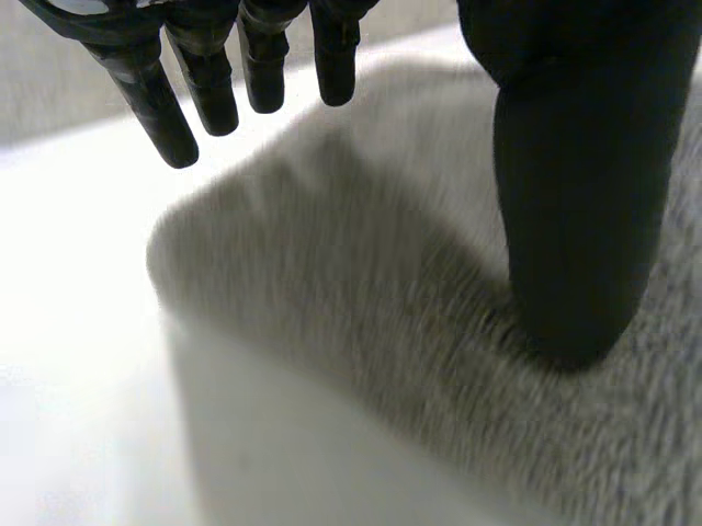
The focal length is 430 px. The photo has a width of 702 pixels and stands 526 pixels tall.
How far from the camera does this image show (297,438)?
0.909 ft

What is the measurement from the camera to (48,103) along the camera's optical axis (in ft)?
1.785

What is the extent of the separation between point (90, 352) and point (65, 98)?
0.400 m

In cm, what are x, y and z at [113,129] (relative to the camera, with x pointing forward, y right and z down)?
(56.2, -31.4, -18.0)

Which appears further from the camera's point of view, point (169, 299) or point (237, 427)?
point (169, 299)

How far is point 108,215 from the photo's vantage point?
0.439 metres

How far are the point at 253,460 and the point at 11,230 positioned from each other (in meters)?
0.357

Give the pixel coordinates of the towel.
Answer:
(351, 297)

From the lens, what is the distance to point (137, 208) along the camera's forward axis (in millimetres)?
446

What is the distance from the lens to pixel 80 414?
11.35 inches

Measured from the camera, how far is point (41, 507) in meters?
0.249

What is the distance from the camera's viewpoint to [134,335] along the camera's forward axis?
0.334m

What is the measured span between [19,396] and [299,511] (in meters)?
0.215

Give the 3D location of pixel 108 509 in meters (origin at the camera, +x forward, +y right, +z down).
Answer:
(0.248, -0.142, 0.141)

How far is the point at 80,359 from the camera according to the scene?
0.319 meters

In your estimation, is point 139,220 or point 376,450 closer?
point 376,450

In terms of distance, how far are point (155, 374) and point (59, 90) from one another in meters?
0.446

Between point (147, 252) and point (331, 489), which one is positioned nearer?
point (331, 489)
